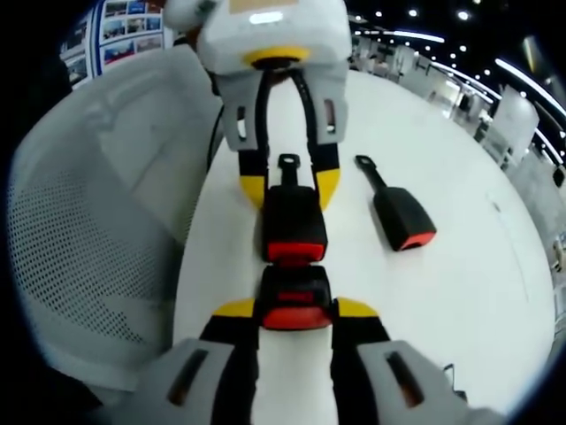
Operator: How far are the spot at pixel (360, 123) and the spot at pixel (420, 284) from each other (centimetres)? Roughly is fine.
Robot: I get 34 cm.
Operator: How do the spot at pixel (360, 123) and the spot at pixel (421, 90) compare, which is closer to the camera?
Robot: It looks like the spot at pixel (360, 123) is nearer.
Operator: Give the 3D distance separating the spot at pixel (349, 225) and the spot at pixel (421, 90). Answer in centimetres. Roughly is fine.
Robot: It comes to 175 cm.
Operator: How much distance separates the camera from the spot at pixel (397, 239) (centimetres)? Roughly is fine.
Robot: The camera is 16 cm from the spot at pixel (397, 239).
